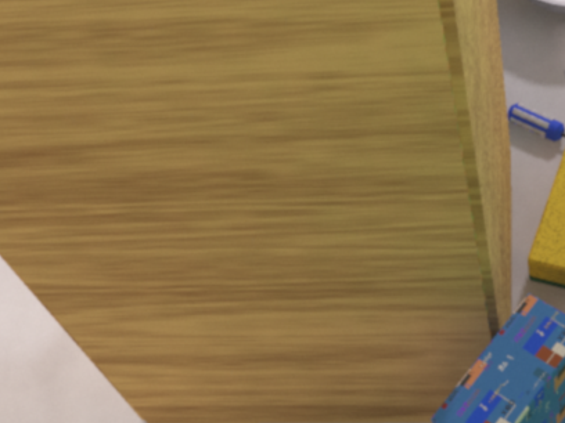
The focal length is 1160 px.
Looking through the camera, the box located at [517, 422] is about 566 mm away.
Given point [220, 376] and point [14, 306], the farther one from the lens is point [14, 306].
The estimated depth of point [389, 112] from the camera is 477 mm.
The depth gap between point [285, 2] and the farther point [11, 264] is 198 mm.
In camera coordinates, point [560, 194] has a depth of 802 mm.
A straight line from point [220, 376] to the box located at [517, 422] would be 224 mm long.
Point [94, 194] appears at a camera distance of 555 mm.
